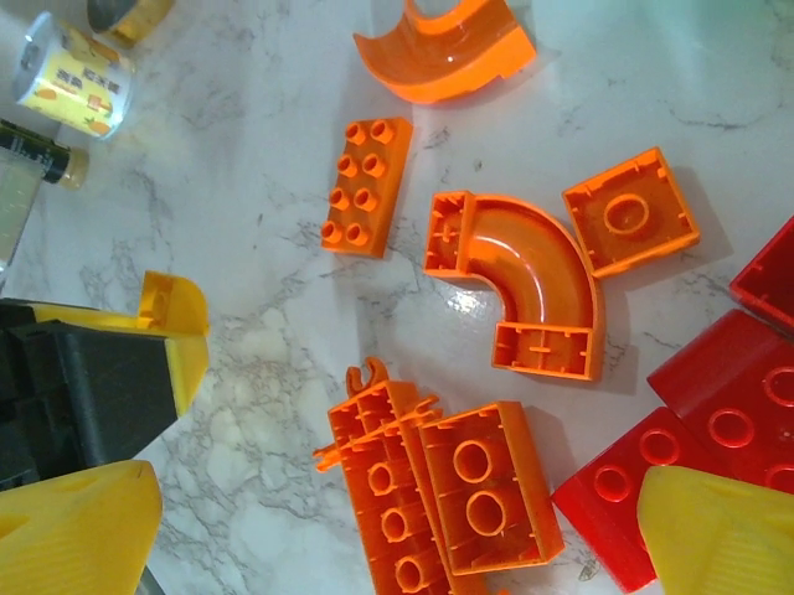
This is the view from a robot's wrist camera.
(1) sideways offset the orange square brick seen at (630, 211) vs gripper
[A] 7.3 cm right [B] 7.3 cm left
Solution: [A]
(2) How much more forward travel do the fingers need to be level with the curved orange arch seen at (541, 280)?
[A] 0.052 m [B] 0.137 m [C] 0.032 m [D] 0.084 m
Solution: [D]
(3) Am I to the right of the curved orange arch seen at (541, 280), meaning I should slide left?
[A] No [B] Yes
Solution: [A]
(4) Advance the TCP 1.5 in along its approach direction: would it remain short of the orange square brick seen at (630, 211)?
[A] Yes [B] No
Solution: [A]
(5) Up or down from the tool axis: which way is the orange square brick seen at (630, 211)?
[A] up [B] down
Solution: [A]
